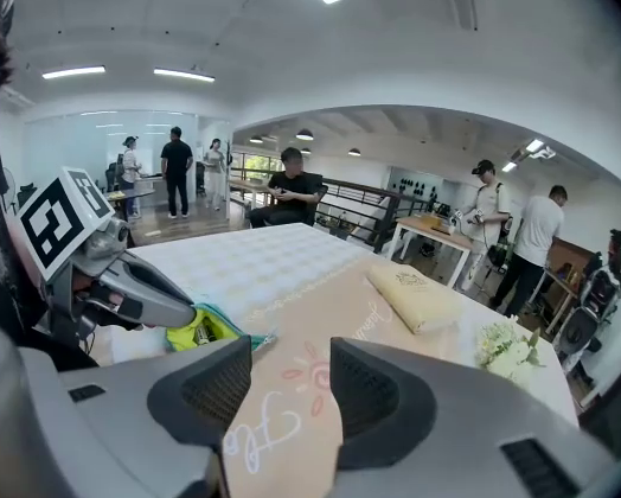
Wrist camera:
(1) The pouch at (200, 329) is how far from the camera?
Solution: ~16.8cm
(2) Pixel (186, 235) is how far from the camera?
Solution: ~248.1cm
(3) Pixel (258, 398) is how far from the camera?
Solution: ~17.5cm
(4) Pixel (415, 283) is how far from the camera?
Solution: ~43.3cm
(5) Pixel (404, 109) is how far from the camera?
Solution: ~204.4cm
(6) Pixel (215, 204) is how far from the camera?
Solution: ~407.7cm
